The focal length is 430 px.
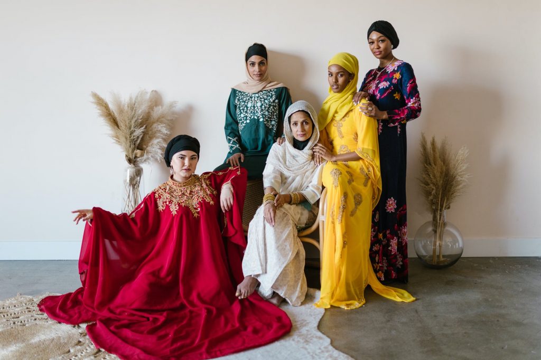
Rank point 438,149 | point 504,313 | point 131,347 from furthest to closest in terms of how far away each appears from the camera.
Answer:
point 438,149, point 504,313, point 131,347

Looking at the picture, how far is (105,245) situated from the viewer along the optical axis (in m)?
2.46

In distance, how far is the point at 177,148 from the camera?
258 centimetres

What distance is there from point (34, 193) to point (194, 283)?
2004mm

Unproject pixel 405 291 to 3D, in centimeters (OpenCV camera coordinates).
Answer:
(84, 69, 265)

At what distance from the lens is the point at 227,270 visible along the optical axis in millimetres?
2621

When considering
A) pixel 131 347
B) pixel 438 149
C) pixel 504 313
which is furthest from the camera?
pixel 438 149

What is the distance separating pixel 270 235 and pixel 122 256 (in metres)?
0.87

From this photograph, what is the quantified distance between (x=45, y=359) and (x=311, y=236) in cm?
207

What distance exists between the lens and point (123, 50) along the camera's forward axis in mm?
3449

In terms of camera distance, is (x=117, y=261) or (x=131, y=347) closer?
(x=131, y=347)

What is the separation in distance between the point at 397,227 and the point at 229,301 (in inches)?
49.9

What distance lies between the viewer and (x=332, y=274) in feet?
8.25

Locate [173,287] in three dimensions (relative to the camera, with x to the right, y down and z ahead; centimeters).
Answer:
(-56, 62, 247)

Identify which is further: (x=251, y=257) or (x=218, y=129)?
(x=218, y=129)

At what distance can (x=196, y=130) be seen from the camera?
11.4 feet

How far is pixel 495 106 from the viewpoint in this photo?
11.1ft

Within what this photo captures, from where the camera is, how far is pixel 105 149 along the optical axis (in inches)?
139

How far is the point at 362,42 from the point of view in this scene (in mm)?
3332

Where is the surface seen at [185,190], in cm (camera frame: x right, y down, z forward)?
(-52, 6, 260)

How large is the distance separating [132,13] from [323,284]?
2.56 meters

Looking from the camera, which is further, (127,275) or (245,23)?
(245,23)

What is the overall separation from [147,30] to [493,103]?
9.21 feet
